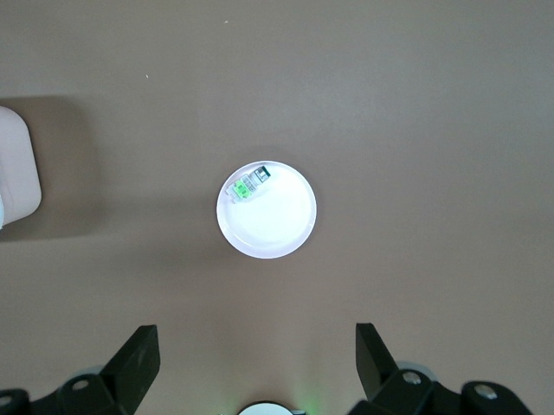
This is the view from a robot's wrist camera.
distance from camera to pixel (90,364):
68.9 centimeters
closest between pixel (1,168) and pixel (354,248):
pixel (1,168)
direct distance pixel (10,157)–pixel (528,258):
96.3 centimeters
